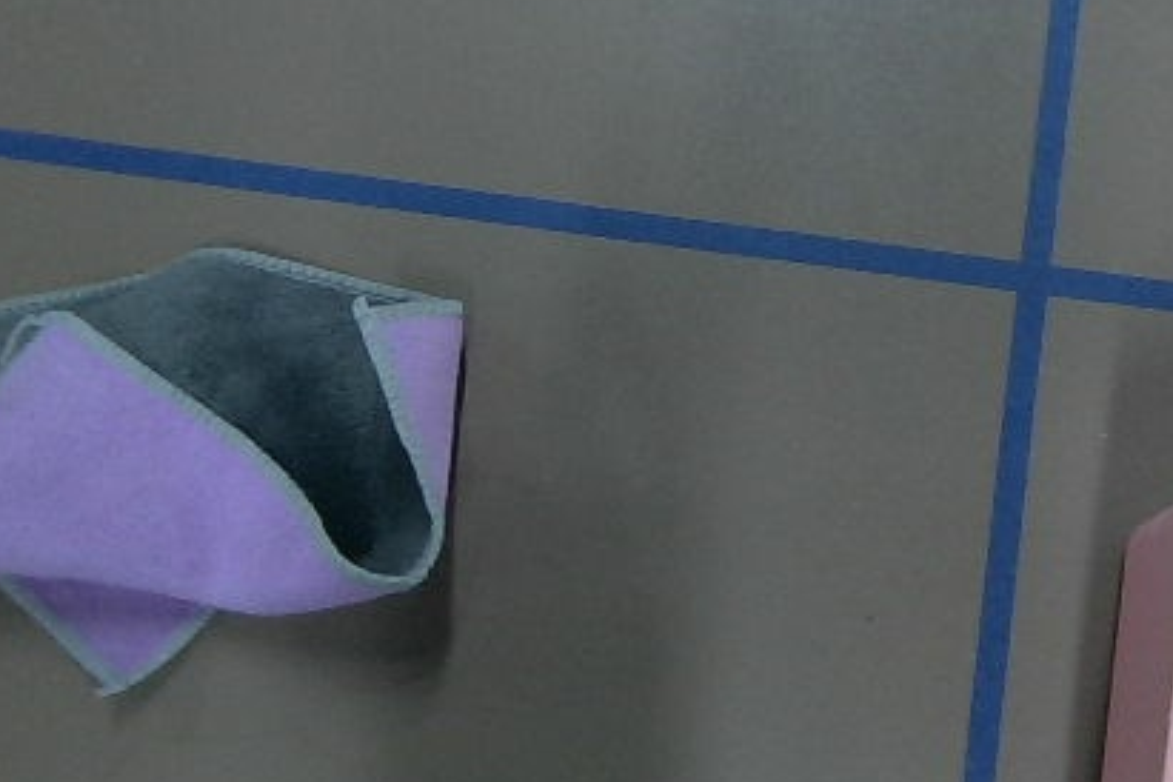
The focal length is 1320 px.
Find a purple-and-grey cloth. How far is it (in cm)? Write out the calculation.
Position in the image: (181, 443)
Opposite edges: (109, 690), (217, 249)
Span in the image = √((217 - 109)² + (690 - 249)²) = 454 px
Real span ≈ 14.5 cm
Distance = focal length · real span / span in the image = 1320 · 14.5 / 454 = 42.2 cm
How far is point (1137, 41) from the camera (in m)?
0.450
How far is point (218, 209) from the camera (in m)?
0.448
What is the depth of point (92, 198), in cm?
45.0
